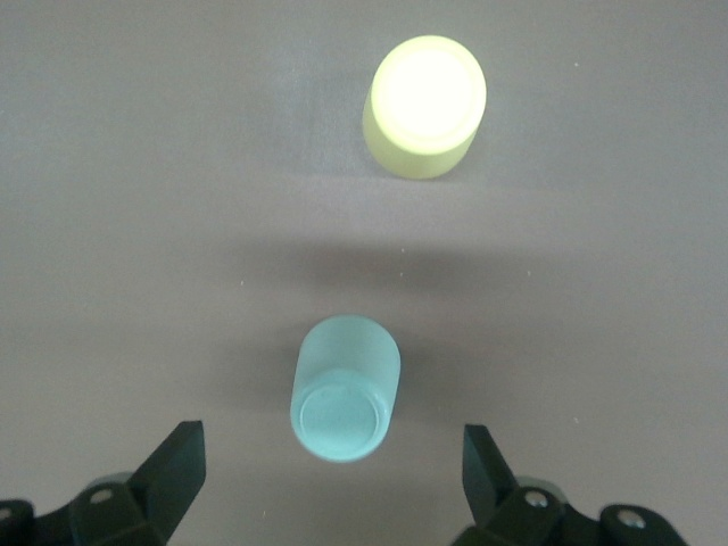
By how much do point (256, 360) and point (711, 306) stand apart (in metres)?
0.324

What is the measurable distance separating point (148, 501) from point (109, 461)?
29.3cm

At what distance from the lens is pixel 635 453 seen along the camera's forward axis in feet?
1.061

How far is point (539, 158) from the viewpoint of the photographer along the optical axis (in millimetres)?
292

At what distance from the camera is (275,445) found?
33.8 cm

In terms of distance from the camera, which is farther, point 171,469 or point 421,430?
point 421,430

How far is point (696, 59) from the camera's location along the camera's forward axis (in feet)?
0.908

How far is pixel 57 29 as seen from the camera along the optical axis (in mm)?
293

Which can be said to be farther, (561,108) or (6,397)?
(6,397)

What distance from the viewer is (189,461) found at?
0.136 m

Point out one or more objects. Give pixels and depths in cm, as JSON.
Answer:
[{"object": "mint green cup", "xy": [342, 393], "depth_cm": 23.9}, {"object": "yellow cup", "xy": [423, 105], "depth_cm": 21.3}]

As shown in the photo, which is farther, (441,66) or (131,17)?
(131,17)

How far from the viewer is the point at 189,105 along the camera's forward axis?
0.297 meters

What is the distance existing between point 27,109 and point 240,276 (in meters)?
0.186

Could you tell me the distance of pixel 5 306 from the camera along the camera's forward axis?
329mm

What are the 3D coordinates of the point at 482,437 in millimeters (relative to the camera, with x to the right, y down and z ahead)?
(36, 50, 136)

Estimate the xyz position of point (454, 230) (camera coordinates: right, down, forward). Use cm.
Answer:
(6.0, -3.1, 30.3)

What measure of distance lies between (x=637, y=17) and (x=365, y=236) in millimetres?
220
